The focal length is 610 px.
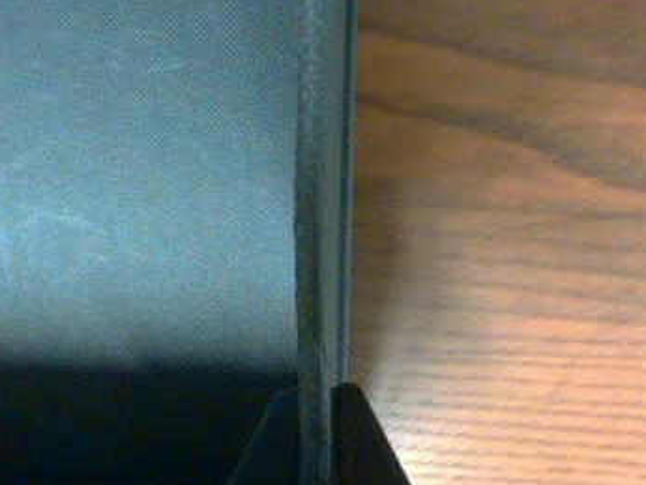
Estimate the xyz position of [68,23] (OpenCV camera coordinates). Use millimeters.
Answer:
(-53, -46, 122)

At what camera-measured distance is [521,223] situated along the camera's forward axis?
0.133 m

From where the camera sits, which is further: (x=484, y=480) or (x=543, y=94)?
(x=484, y=480)

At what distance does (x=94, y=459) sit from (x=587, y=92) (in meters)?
0.142

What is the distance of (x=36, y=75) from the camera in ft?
0.414

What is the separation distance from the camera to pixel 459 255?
13.5 centimetres

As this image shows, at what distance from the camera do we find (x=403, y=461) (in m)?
0.150

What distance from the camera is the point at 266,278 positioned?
13.6 centimetres

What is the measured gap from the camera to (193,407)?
0.146m

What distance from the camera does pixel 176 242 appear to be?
0.135 meters

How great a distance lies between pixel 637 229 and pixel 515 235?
1.01 inches

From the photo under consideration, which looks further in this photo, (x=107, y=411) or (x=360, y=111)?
(x=107, y=411)

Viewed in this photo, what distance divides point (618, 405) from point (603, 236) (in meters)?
0.041

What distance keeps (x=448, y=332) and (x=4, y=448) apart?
0.374ft

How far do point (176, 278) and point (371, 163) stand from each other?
51 mm

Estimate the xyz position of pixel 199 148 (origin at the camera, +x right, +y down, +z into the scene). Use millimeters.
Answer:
(-27, -20, 129)

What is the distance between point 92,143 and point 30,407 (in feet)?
0.226

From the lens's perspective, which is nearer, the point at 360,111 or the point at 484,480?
the point at 360,111

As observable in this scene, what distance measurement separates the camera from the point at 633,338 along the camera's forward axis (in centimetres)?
13.9

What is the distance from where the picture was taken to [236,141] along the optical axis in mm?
128

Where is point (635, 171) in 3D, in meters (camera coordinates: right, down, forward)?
(0.066, -0.015, 0.128)
